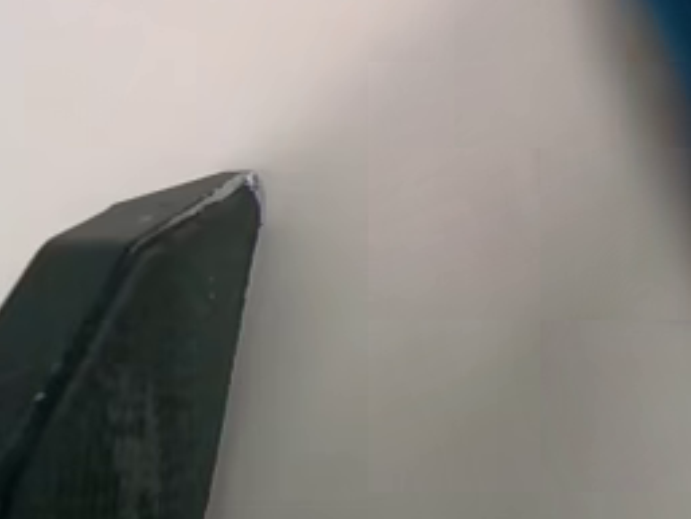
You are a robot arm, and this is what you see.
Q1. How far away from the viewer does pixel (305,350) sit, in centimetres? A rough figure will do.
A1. 10 cm, roughly.

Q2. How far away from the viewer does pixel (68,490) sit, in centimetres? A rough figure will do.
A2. 7 cm, roughly.

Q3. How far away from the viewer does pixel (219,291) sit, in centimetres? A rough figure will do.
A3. 9 cm, roughly.

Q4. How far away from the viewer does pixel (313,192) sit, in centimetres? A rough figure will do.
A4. 11 cm, roughly.

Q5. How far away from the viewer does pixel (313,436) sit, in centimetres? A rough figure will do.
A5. 10 cm, roughly.

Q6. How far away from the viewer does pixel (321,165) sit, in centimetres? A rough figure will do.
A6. 11 cm, roughly.

